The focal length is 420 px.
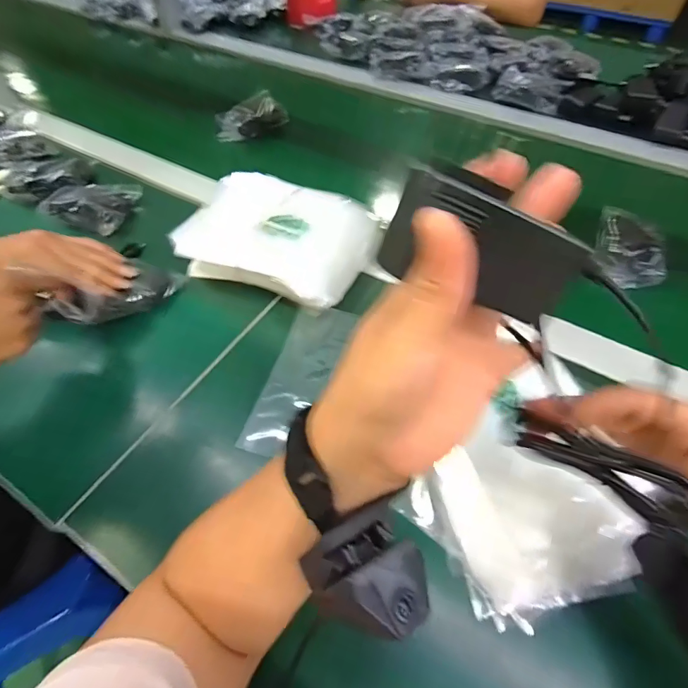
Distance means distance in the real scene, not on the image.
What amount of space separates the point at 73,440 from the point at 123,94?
1.56 metres

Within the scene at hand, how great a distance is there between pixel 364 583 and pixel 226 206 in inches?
21.38

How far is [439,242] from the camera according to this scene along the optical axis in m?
0.14

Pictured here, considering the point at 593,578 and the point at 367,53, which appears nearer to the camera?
the point at 593,578

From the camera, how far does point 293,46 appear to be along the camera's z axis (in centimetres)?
110.9

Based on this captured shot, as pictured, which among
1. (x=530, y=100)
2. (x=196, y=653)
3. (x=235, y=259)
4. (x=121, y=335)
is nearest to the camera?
(x=196, y=653)

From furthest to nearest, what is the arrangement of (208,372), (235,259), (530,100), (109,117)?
1. (109,117)
2. (530,100)
3. (235,259)
4. (208,372)

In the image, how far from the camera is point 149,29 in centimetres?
108.9

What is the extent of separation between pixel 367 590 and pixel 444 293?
112 millimetres

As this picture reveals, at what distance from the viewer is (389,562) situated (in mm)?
163

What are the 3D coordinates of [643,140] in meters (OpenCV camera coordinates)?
(0.514, -0.347, 0.674)

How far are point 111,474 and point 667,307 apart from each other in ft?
2.54

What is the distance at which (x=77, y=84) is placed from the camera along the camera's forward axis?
152.4 centimetres

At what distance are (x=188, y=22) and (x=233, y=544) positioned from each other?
4.232 ft

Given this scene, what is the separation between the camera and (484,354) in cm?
18.8

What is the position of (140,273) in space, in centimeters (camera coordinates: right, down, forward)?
(-25.0, -8.8, 53.8)

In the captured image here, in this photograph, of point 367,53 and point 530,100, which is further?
point 367,53

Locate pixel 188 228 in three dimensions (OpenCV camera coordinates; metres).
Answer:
(-0.197, -0.149, 0.550)

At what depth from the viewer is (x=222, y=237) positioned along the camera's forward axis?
1.930ft

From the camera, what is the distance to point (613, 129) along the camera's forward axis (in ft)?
2.28

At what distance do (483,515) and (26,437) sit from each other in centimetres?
47.5

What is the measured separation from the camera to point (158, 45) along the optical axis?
3.573 feet

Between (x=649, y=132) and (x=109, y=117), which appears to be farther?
(x=109, y=117)
